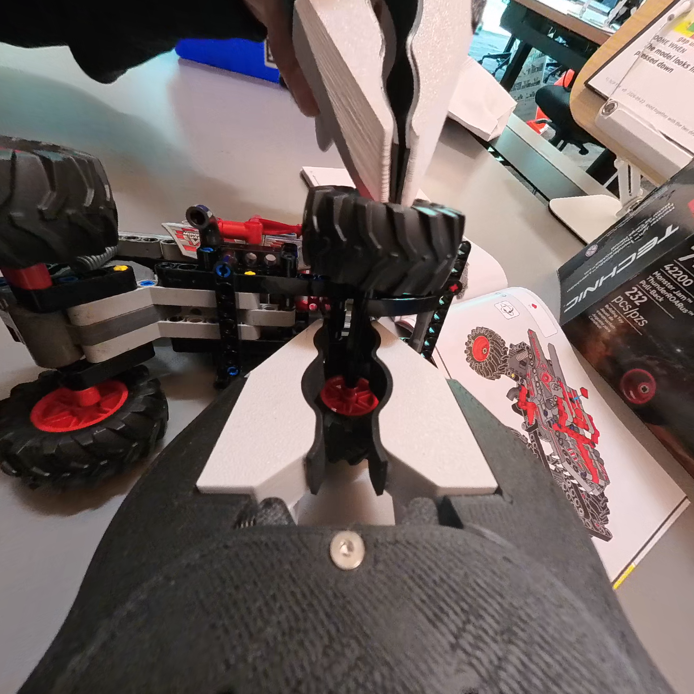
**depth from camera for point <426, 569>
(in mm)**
47 millimetres from the camera.

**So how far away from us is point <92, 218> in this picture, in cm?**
The camera is 8.3 centimetres from point <92, 218>.

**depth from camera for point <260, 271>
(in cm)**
The depth is 12.6 centimetres.

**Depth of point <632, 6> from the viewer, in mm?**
Maybe 1379 millimetres.

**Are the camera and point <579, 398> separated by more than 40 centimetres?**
No

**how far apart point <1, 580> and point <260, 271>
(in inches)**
It comes to 6.0 inches.

